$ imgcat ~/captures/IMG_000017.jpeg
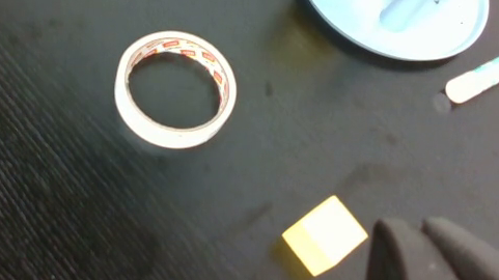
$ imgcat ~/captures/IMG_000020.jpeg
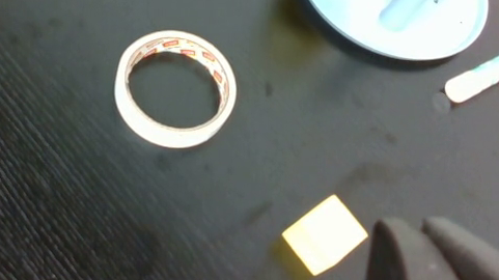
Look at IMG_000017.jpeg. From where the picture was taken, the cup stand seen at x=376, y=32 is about 56.6 cm away.
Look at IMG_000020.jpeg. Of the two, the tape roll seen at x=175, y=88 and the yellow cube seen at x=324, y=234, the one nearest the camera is the yellow cube.
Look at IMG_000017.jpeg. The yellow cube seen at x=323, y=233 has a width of 4.7 cm.
